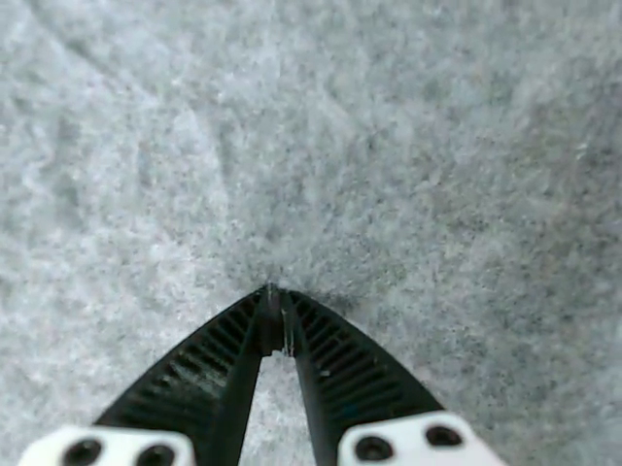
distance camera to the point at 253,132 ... 0.106 metres
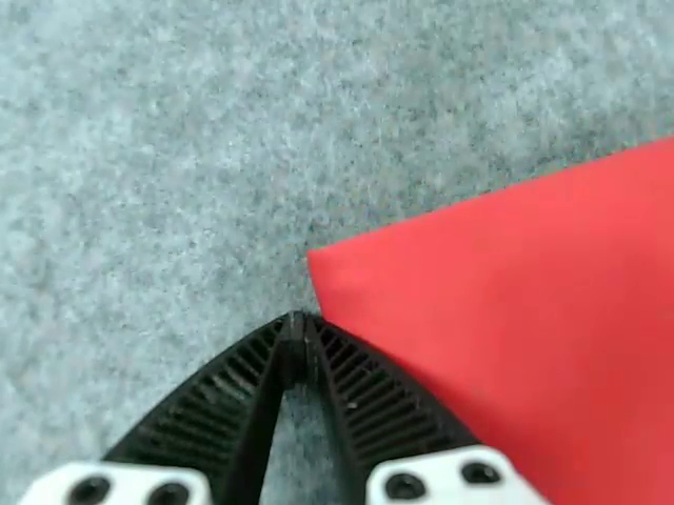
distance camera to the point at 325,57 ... 0.146 metres
